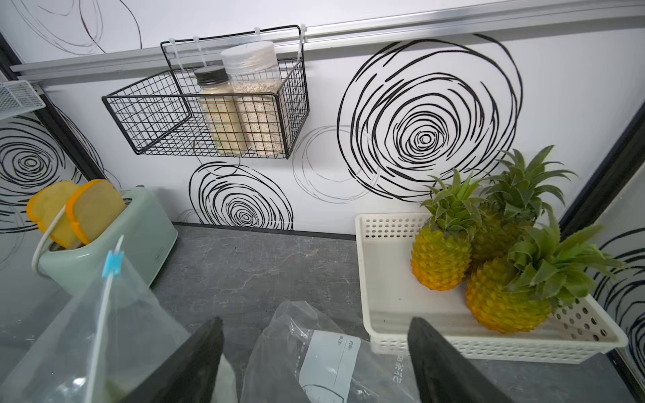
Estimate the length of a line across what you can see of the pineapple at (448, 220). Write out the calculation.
Actual size ≈ 20.8 cm
Endpoints: (436, 289), (458, 173)
Size in pixels = √((458 − 436)² + (289 − 173)²) = 118 px
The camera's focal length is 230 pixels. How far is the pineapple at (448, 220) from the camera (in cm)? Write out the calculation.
Depth = focal length × actual size ÷ size in pixels = 230 × 20.8 ÷ 118 = 40.5 cm
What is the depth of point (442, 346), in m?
0.075
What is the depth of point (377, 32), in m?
0.339
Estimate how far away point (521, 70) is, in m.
0.352
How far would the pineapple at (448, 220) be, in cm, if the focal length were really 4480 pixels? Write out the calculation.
Depth = focal length × actual size ÷ size in pixels = 4480 × 20.8 ÷ 118 = 789.7 cm
